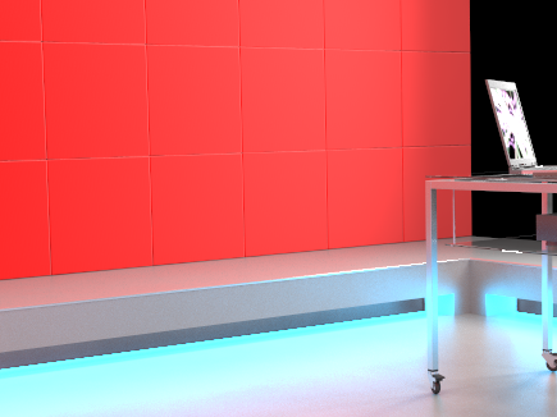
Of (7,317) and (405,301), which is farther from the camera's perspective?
(405,301)

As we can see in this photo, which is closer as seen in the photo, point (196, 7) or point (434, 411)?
point (434, 411)

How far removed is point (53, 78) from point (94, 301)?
1.19m

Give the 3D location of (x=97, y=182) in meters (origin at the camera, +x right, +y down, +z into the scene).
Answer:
(-0.79, -0.12, 4.97)

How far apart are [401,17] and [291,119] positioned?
2.90 feet

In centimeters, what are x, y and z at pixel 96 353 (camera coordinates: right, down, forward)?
(-70, 56, 433)

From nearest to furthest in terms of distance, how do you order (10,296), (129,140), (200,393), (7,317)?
(200,393) → (7,317) → (10,296) → (129,140)

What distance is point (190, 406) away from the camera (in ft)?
11.5

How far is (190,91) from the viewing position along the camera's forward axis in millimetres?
5222

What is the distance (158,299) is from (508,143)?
4.98 ft

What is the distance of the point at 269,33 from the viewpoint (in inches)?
215

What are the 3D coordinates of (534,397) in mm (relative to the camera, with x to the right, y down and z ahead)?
(791, 585, 3538)

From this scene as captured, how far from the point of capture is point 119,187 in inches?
198

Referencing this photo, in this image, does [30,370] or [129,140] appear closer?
[30,370]

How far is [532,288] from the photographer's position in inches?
192

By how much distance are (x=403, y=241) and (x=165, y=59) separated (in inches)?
66.3

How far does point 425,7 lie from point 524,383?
281cm

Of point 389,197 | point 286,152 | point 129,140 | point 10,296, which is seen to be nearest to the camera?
point 10,296

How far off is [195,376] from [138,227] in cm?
132

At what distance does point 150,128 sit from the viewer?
5.11 m

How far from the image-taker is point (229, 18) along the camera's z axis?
5.33 metres

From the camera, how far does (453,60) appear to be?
616cm

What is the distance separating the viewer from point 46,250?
484 cm
